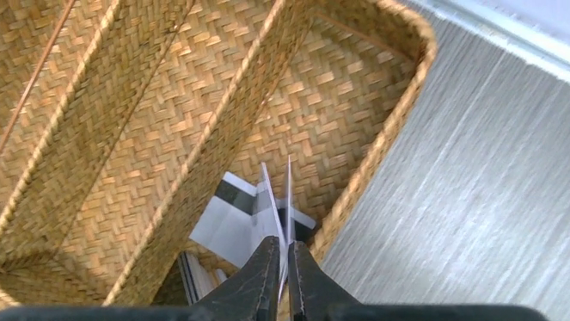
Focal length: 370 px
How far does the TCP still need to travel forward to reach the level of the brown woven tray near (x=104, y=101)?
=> Around 122mm forward.
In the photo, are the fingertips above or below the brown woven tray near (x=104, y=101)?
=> In the photo, the fingertips are below the brown woven tray near (x=104, y=101).
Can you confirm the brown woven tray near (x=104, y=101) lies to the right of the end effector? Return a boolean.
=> False
